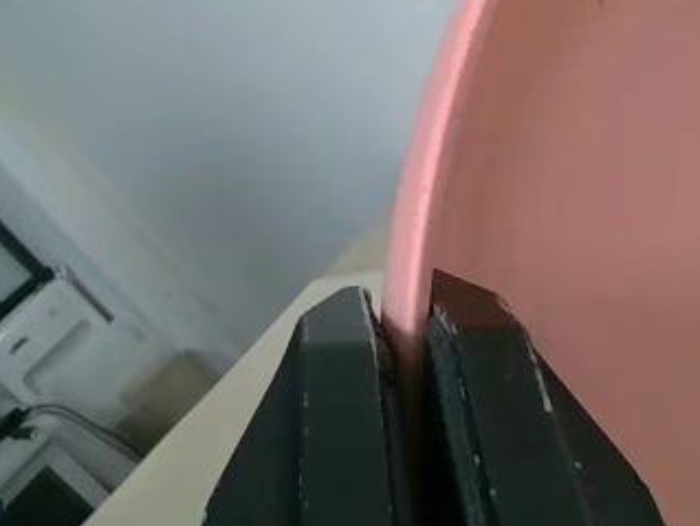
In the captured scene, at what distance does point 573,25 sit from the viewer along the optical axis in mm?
114

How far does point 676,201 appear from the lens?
0.128m

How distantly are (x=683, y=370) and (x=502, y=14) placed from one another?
0.201 feet

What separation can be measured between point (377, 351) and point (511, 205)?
4.2cm

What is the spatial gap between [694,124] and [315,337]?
0.081 metres

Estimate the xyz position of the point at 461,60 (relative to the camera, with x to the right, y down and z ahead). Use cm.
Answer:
(1.0, -1.9, 8.2)

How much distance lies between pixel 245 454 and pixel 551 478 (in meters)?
0.024

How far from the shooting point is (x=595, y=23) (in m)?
0.117

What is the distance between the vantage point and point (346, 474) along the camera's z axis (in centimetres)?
6.5

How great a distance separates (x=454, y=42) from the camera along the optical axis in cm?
8.2

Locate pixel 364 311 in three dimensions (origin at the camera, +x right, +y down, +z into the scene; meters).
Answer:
(0.001, 0.004, 0.080)

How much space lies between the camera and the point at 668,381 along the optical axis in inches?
4.96

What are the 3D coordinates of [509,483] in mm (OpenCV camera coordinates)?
(12, 16, 65)

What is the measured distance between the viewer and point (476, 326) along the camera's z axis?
7.8 centimetres

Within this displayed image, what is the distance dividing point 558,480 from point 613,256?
61 millimetres

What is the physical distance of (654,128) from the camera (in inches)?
4.96

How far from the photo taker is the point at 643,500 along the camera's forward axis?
0.218 ft
